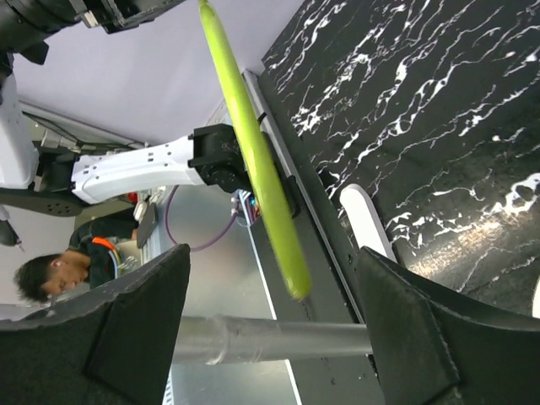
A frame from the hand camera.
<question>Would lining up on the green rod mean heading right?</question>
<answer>no</answer>
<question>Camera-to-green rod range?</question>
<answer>Looks like 0.16 m.</answer>
